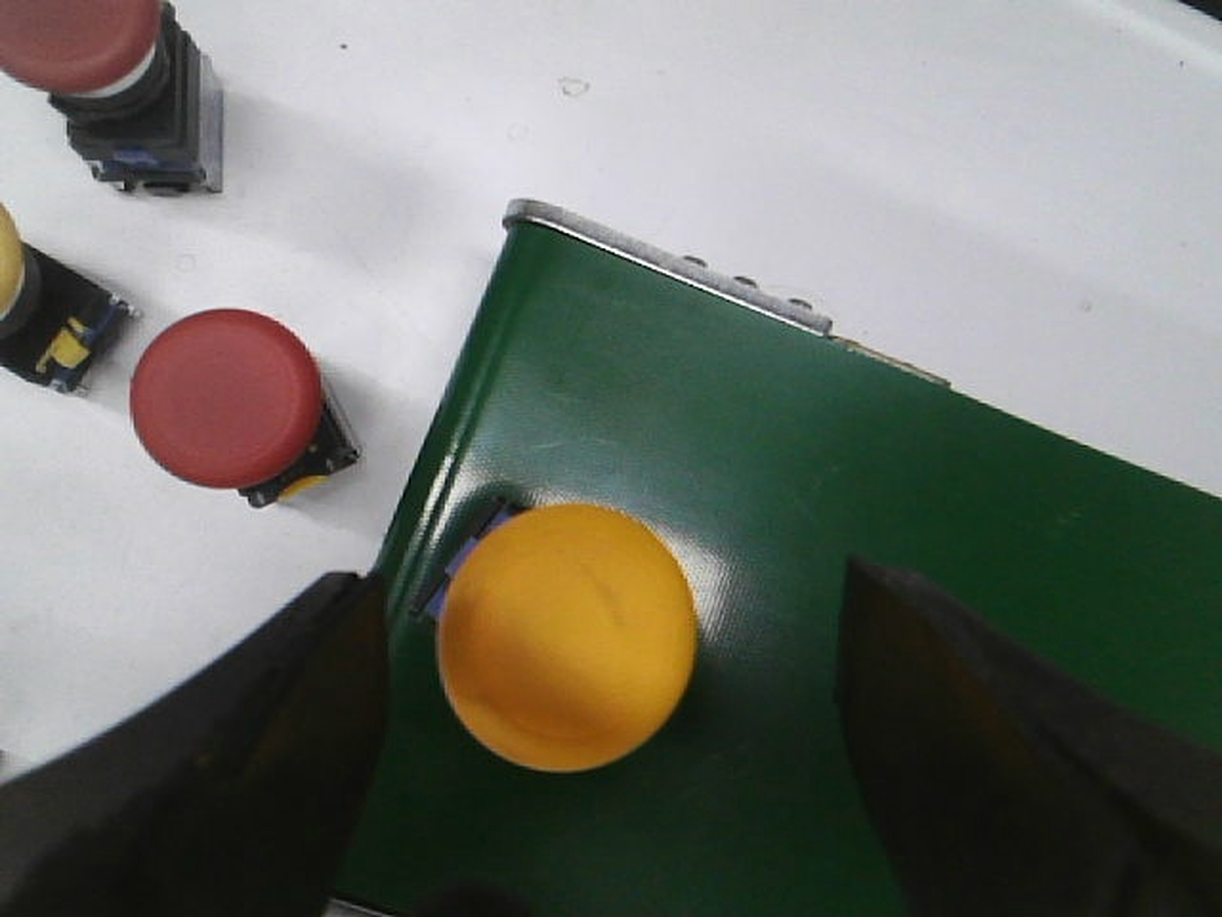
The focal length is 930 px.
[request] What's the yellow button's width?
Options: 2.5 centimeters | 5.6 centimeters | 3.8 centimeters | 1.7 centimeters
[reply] 3.8 centimeters
